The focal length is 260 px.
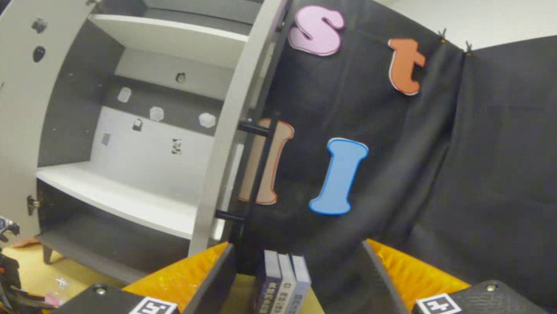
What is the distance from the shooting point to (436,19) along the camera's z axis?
112.8cm

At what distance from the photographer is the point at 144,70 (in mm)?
627

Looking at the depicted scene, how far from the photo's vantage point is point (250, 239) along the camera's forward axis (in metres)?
0.834

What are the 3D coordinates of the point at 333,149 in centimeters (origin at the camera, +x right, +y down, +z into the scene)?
(18.3, -2.6, 81.7)

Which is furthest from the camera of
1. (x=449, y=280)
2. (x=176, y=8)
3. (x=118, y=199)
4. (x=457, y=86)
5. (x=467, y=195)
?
(x=457, y=86)

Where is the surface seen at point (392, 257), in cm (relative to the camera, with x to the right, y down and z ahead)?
(6.3, 6.6, 12.0)

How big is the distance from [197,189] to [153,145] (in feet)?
0.639

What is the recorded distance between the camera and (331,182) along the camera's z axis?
838mm

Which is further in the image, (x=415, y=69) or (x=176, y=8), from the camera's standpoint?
(x=415, y=69)

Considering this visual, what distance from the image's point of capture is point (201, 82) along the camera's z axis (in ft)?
2.159

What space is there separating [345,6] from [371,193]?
82.4cm

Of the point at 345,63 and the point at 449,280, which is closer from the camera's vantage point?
the point at 449,280

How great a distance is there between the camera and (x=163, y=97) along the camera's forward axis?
0.647m

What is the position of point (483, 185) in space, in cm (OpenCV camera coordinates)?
(75.3, 13.3, 69.2)

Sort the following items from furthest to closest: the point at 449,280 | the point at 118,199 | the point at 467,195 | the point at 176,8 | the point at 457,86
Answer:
the point at 457,86
the point at 467,195
the point at 176,8
the point at 118,199
the point at 449,280

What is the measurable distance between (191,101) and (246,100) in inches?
19.98

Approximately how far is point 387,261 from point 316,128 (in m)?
0.710

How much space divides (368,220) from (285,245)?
0.328 metres

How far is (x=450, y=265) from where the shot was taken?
712 millimetres

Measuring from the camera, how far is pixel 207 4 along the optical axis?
21.88 inches

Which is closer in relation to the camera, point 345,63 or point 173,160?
point 173,160

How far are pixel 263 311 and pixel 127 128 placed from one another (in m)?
0.679

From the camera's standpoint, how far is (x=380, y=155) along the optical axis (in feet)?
2.836
